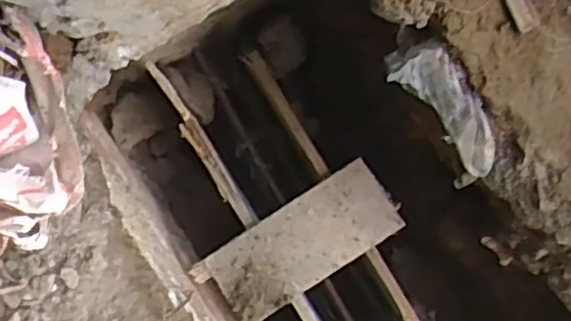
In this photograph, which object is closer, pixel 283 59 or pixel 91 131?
pixel 91 131

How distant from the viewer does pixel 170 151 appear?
140.4 cm

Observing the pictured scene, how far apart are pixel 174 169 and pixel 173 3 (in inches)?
32.39

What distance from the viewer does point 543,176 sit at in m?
0.840

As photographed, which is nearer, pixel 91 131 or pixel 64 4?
pixel 64 4

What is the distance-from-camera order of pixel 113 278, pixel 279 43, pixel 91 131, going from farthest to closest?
pixel 279 43 → pixel 91 131 → pixel 113 278

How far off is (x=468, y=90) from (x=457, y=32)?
74 mm

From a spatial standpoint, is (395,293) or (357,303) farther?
(357,303)

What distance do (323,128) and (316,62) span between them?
0.569 ft

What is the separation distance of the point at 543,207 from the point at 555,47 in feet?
0.646

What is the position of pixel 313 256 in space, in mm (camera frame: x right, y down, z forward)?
(46, 159, 1135)

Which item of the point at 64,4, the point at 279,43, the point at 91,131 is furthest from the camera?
the point at 279,43

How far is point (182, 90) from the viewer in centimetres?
121.3

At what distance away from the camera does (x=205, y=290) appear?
123.1 cm

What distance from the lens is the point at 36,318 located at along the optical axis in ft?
2.448

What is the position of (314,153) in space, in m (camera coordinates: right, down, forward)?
(0.049, -0.011, 1.158)

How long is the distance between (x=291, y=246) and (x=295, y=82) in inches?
17.11

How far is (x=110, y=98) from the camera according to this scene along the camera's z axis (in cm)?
121.1

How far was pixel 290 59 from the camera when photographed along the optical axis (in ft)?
4.323

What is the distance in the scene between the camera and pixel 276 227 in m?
1.127

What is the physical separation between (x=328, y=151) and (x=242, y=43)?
12.69 inches

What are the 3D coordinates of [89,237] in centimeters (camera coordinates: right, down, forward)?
(-21.9, 8.6, 75.7)

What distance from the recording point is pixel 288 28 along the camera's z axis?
1.309 metres
